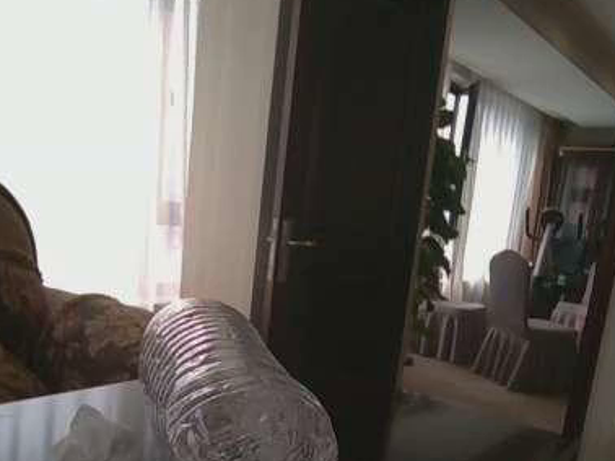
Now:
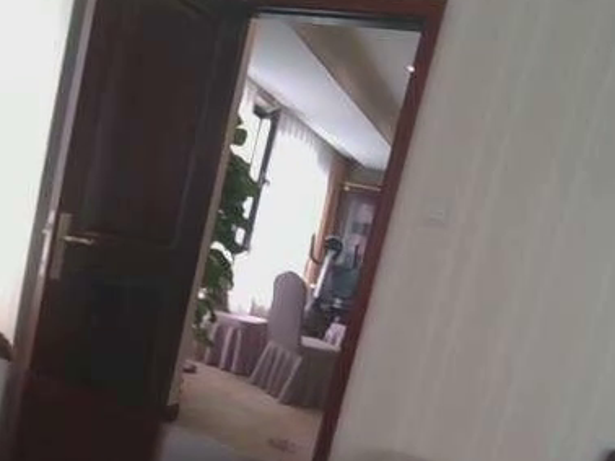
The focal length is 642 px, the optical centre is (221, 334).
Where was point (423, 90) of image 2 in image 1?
out of view
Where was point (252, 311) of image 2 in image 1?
[465, 297]
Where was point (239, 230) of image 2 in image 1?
[448, 214]
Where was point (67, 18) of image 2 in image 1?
[273, 36]
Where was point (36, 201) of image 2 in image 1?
[259, 211]
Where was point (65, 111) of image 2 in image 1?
[280, 123]
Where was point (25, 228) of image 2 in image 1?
[250, 238]
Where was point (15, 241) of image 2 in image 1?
[241, 252]
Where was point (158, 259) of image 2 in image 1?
[375, 253]
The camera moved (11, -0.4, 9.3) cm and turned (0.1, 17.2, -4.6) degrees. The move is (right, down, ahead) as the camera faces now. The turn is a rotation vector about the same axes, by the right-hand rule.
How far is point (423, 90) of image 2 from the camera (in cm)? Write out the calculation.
Match in image 1: out of view, so can't triangulate
Depth by eye ≈ 227.9 cm
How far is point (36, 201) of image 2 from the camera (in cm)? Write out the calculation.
Match in image 1: (259, 211)
Lens distortion: small
Without the rotation = (259, 211) rotated by (-0.1, -17.2, 4.6) degrees = (74, 205)
Parallax in x = 74 - 36 = 38 px
Pixels from centre = 74 - 221 = -147 px
Depth = (focal length * move right - pixels from centre * move ahead) / parallax = (642 * 11 - (-147) * 9.3) / 38 = (7062 - (-1367.1)) / 38 = 8429.1 / 38 = 221.8 cm
